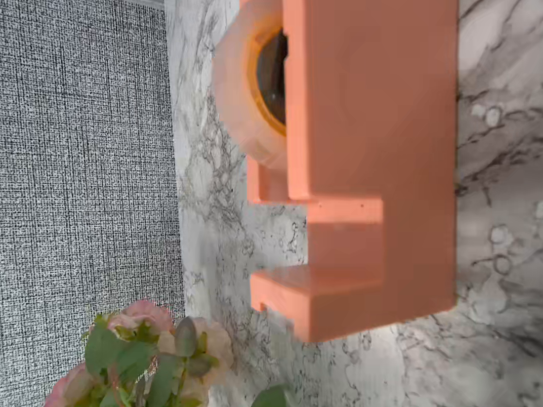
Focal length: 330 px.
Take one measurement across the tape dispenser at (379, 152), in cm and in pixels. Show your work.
Physical size ≈ 7.1 cm
Edge pixels: (241, 151), (456, 153)
Size in pixels = √((456 - 241)² + (153 - 151)²) = 215 px
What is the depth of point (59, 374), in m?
0.599
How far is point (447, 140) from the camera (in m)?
0.110
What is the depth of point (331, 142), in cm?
8.8
